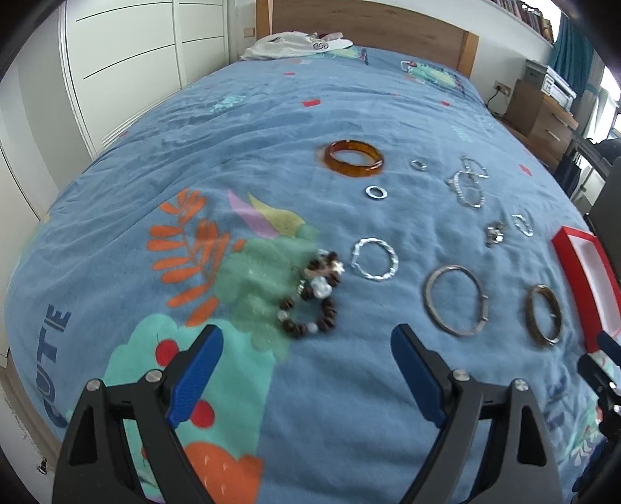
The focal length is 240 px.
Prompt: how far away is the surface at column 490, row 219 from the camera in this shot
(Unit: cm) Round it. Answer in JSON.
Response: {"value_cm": 23}

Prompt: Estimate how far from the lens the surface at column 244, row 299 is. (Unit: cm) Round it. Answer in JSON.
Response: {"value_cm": 18}

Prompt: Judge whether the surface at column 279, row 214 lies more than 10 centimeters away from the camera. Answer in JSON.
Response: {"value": true}

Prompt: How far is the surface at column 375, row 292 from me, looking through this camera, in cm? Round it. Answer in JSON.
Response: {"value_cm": 18}

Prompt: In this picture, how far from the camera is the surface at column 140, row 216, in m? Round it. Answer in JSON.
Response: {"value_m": 0.22}

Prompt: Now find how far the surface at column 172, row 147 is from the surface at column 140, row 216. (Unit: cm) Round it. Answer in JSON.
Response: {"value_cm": 16}

